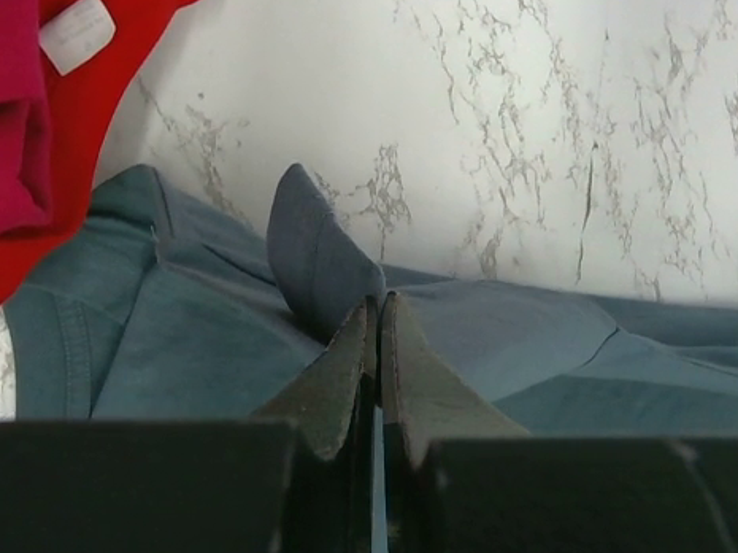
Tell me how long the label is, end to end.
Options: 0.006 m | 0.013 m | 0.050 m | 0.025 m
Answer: 0.025 m
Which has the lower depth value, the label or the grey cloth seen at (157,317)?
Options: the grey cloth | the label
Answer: the label
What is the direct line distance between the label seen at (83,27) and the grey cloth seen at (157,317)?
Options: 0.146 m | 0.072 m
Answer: 0.146 m
